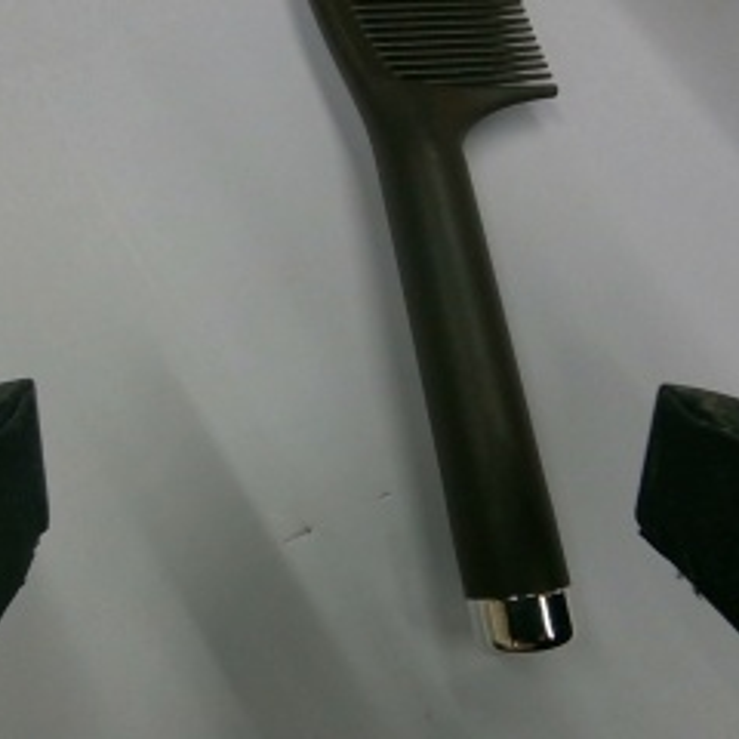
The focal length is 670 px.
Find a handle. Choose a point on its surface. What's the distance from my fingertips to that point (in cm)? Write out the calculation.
Where the fingertips would meet: pixel (338, 407), depth ≈ 11.2 cm
Handle: pixel (497, 494), depth ≈ 12.7 cm
Ahead = object depth − fingertip depth = 12.7 − 11.2 = 1.5 cm
Right of the fingertips ≈ 3.2 cm
Down from the fingertips ≈ 1.7 cm
Distance = √(ahead² + right² + down²) = √(1.5² + 3.2² + 1.7²) = 3.9 cm
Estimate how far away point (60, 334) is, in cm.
14.4
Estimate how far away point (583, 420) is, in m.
0.14
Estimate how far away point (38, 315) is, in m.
0.14
